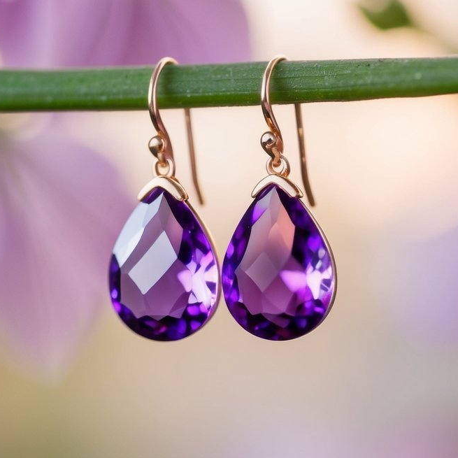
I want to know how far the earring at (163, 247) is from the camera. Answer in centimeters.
About 13.9 cm.
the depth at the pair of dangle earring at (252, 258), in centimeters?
It's about 13.5 cm away.
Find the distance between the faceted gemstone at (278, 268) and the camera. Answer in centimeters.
Depth: 13.4 cm.
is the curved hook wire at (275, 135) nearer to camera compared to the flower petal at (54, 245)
yes
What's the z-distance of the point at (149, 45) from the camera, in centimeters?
17.7 cm from the camera.
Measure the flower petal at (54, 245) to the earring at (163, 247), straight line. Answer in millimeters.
roughly 52 mm
